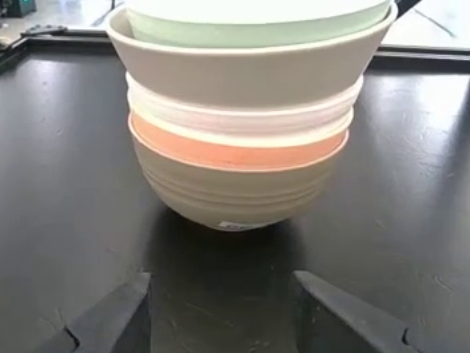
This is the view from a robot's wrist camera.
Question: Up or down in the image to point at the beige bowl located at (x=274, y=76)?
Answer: up

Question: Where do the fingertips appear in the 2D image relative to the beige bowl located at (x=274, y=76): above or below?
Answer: below

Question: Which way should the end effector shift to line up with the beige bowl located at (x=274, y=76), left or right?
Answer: right

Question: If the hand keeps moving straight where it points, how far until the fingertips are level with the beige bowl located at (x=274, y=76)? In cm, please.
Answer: 11.8

